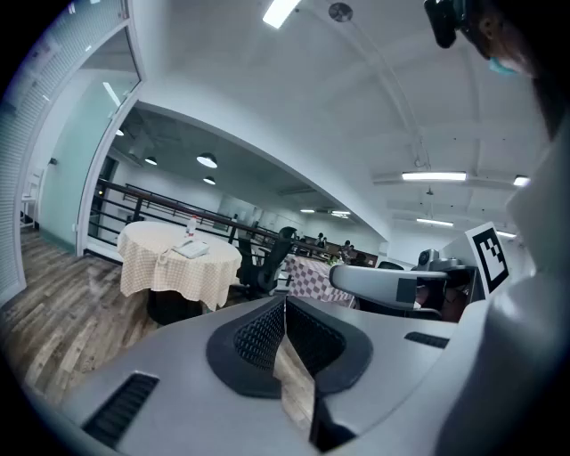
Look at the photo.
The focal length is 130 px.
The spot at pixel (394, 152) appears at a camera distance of 2.4 meters.
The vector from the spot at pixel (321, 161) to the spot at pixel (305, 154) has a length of 0.5 meters.
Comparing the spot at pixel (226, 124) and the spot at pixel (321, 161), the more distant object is the spot at pixel (321, 161).
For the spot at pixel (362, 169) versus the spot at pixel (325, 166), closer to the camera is the spot at pixel (325, 166).
